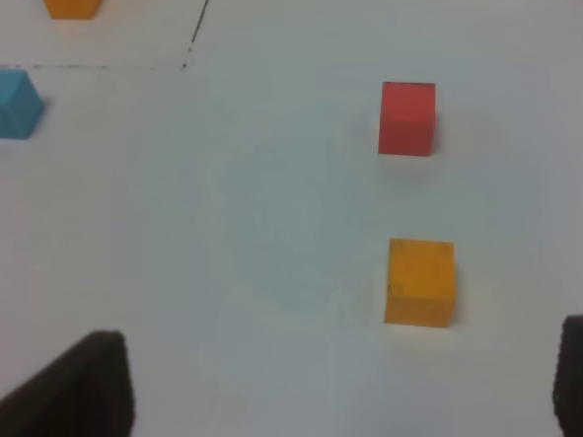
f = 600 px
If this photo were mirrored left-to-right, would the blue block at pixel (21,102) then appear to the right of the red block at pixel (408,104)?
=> Yes
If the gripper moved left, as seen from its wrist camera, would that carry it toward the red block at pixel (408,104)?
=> No
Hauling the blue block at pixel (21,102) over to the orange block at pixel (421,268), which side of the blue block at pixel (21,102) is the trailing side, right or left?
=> Left
